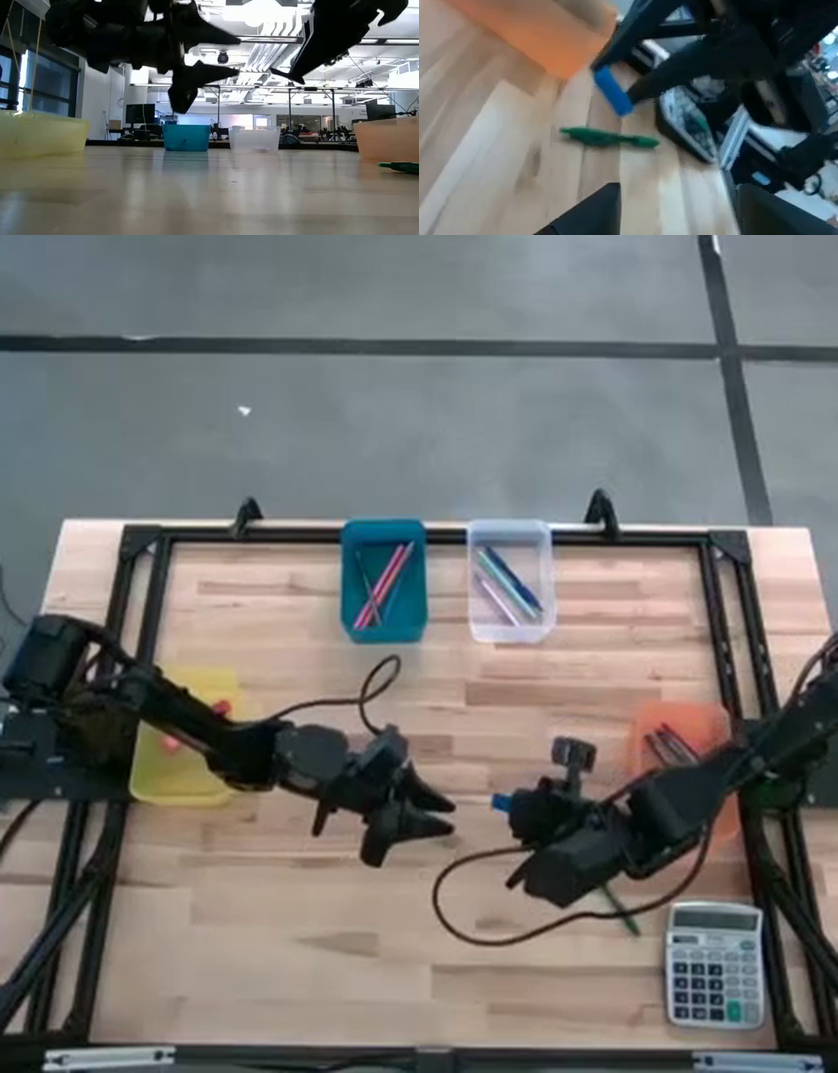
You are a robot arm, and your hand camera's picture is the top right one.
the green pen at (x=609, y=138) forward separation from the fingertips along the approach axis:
0.23 m
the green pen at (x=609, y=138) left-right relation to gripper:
Left
